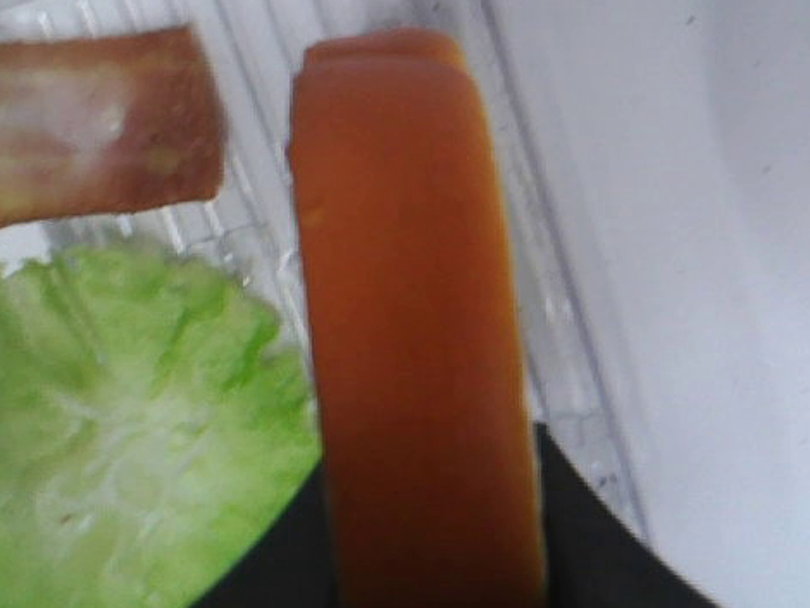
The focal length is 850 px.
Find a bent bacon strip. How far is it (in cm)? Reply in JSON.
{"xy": [9, 133], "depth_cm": 20.2}
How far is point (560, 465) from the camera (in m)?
0.10
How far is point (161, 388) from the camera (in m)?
0.22
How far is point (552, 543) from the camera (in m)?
0.08
